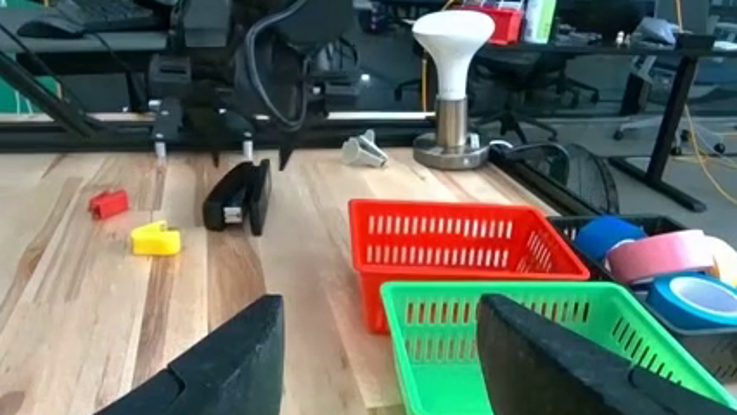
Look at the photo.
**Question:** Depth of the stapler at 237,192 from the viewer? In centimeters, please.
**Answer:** Around 53.1 centimeters.

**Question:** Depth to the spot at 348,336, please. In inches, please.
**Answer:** The camera is 15.1 inches from the spot at 348,336.

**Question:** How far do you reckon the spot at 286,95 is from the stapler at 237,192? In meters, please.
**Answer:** I get 0.130 meters.

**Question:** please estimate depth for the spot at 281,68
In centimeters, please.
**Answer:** The spot at 281,68 sits about 43.0 centimeters away.

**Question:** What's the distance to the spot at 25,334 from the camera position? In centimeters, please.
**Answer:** 35.3 centimeters, roughly.

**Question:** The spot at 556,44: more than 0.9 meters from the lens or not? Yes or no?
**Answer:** Yes

